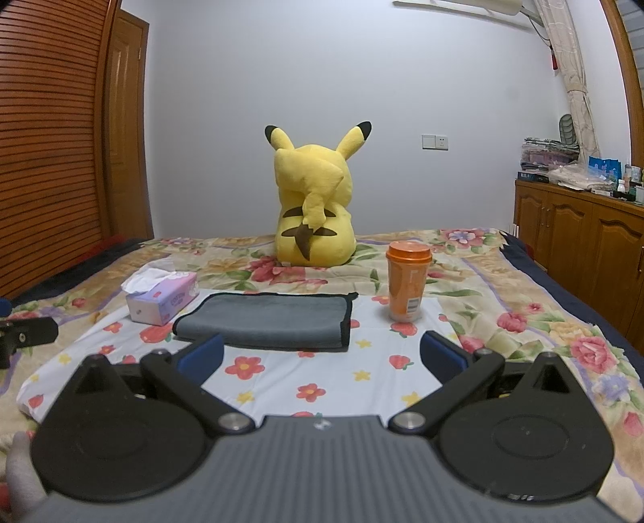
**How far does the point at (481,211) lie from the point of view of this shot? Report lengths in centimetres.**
Maybe 175.1 cm.

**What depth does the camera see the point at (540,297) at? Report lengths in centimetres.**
Close to 58.9 cm.

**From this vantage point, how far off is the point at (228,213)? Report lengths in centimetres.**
About 189.4 cm.

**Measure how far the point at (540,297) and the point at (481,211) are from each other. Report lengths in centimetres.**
Best guess: 133.9 cm.

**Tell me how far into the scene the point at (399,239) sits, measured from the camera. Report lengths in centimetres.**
It's about 105.1 cm away.

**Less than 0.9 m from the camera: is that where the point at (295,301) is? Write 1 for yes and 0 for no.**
1

